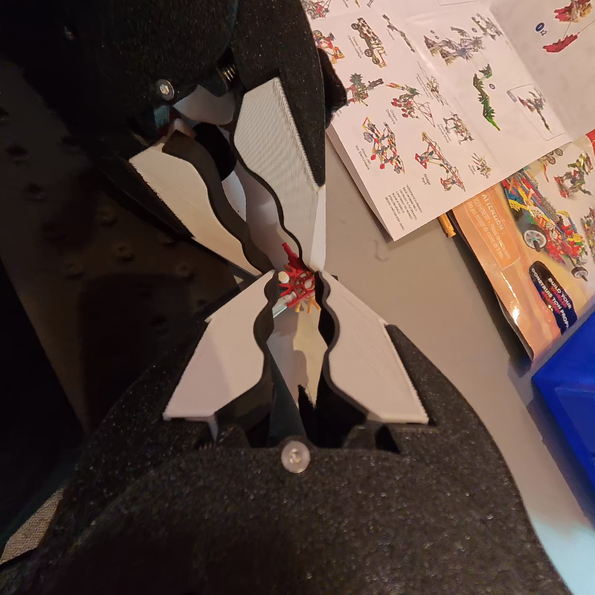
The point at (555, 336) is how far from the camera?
The point at (555, 336) sits about 22.2 cm away.
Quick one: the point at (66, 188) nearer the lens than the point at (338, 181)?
yes
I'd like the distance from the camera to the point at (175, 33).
I'd estimate 7.2 cm.
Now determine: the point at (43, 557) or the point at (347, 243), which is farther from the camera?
The point at (347, 243), I'd say.
